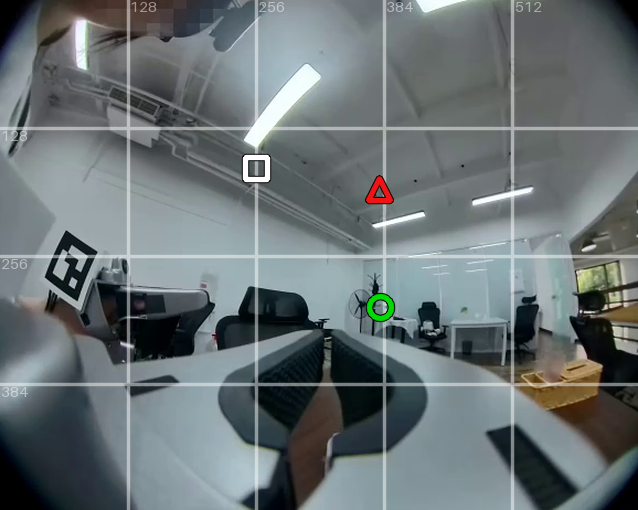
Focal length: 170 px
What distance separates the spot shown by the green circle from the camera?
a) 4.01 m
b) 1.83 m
a
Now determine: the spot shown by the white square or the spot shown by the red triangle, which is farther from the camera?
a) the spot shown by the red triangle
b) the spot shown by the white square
a
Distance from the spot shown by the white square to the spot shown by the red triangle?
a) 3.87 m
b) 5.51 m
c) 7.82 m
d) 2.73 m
d
